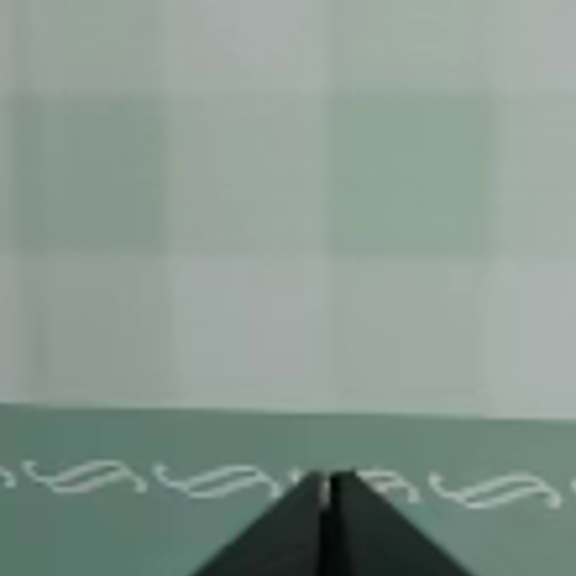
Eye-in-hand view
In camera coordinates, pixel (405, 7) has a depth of 0.28 m.
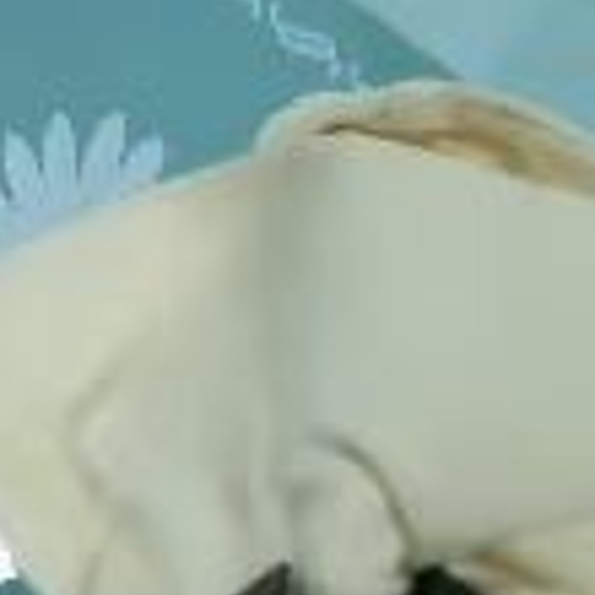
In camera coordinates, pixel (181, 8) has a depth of 0.41 m.
